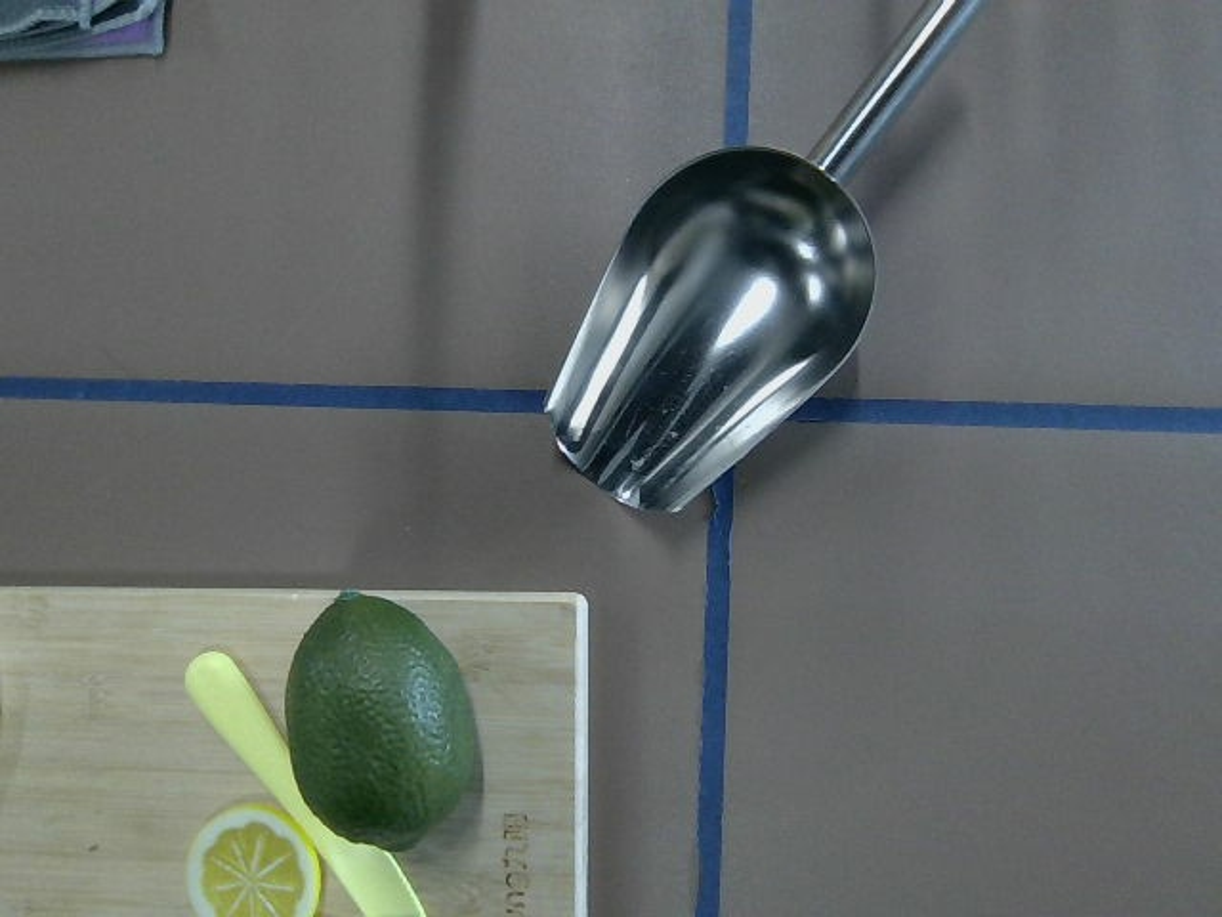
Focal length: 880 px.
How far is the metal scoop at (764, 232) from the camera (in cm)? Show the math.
Actual size ≈ 8.7 cm
Opposite edges: (665, 183), (874, 287)
Size in the image = √((874 - 665)² + (287 - 183)²) = 233 px
Distance from the camera = focal length × actual size / size in the image = 880 × 8.7 / 233 = 32.9 cm
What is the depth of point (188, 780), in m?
0.367
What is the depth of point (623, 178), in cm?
38.2
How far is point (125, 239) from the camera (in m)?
0.402
